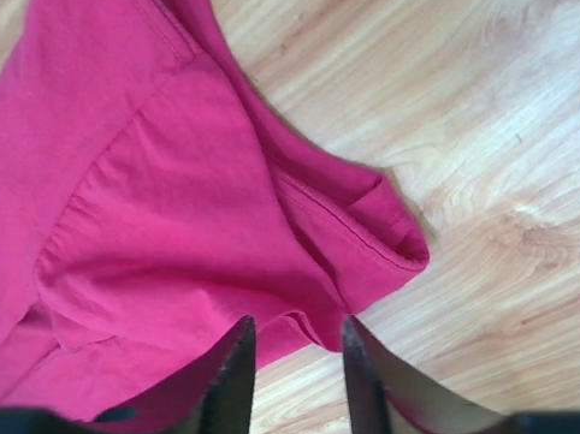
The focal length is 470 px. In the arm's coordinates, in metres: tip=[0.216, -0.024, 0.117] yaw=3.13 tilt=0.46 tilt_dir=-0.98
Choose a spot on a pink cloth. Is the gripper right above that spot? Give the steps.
Pink cloth: pixel (132, 206)
Where the gripper would land: (351, 219)
Error right in the image: about -0.120 m
Error up in the image: about -0.004 m
Image right, in the arm's axes = (cos(yaw), sin(yaw)) = (cos(3.13), sin(3.13)) = (-1.000, 0.012)
Image up, in the arm's axes = (-sin(yaw), cos(yaw)) = (-0.012, -1.000)
Move = error right * image right + error up * image up = -0.120 * (-1.000, 0.012) + (-0.004) * (-0.012, -1.000) = (0.120, 0.003) m
New position = tip + move = (0.216, -0.024) + (0.120, 0.003) = (0.336, -0.021) m
Distance to move = sqrt(0.120^2 + 0.003^2) = 0.120 m
Lined up (within 0.02 m)? 0.120 >= 0.02, so no
